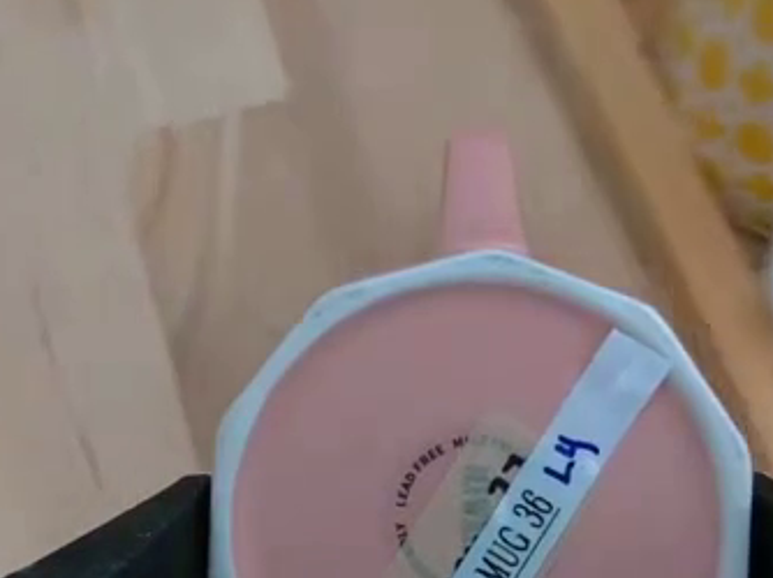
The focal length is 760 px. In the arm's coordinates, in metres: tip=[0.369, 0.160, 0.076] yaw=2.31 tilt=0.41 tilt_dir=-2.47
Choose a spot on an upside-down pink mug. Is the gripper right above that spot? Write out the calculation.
Upside-down pink mug: at (470, 542)
Where the gripper would land: (482, 504)
Gap right in the image ≈ -0.003 m
Gap up in the image ≈ -0.003 m
Image right, in the arm's axes = (cos(yaw), sin(yaw)) = (cos(2.31), sin(2.31)) = (-0.674, 0.739)
Image up, in the arm's axes = (-sin(yaw), cos(yaw)) = (-0.739, -0.674)
Move = gap right × image right + gap up × image up = -0.003 × (-0.674, 0.739) + (-0.003) × (-0.739, -0.674) = (0.004, 0.000) m
New position = tip + move = (0.369, 0.160) + (0.004, 0.000) = (0.373, 0.160) m
Length of the move = √(0.004² + 0.000²) = 0.004 m
Lined up (within 0.02 m)? 0.004 < 0.02, so yes
